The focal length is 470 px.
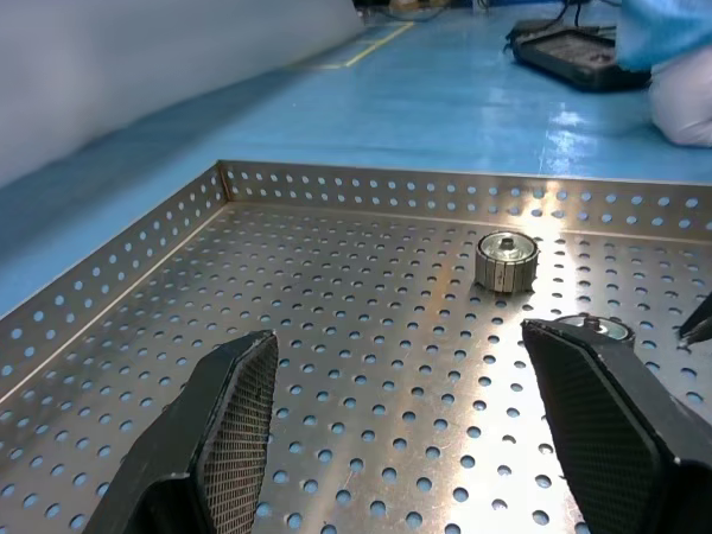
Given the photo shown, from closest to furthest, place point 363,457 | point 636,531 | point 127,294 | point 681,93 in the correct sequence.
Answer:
point 636,531, point 363,457, point 127,294, point 681,93

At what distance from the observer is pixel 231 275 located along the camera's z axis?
323 mm

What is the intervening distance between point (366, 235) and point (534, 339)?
0.247 metres

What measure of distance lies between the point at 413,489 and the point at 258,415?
4.70 inches

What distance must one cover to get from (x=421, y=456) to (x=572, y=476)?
120 mm

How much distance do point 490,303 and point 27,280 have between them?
0.341 metres

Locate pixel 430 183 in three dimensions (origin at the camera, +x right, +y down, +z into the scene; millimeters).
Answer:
(54, -60, 341)

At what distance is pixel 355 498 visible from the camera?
0.604 ft

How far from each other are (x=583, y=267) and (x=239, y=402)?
0.865 feet

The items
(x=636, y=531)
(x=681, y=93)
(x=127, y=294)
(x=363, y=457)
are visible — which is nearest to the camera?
(x=636, y=531)

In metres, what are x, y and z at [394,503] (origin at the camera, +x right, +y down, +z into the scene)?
(0.015, 0.093, 0.180)

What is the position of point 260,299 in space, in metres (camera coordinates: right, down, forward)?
(-0.061, 0.021, 0.299)

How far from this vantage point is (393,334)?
25.9 cm

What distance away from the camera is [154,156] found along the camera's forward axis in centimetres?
52.8

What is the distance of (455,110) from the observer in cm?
53.1

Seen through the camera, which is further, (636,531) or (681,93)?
(681,93)

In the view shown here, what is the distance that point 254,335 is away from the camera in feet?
0.331

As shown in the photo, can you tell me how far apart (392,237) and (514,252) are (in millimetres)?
96

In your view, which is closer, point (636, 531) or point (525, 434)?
point (636, 531)

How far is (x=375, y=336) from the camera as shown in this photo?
25.9cm

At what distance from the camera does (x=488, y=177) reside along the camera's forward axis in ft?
1.059

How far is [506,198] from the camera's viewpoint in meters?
0.326

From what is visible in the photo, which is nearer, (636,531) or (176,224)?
(636,531)
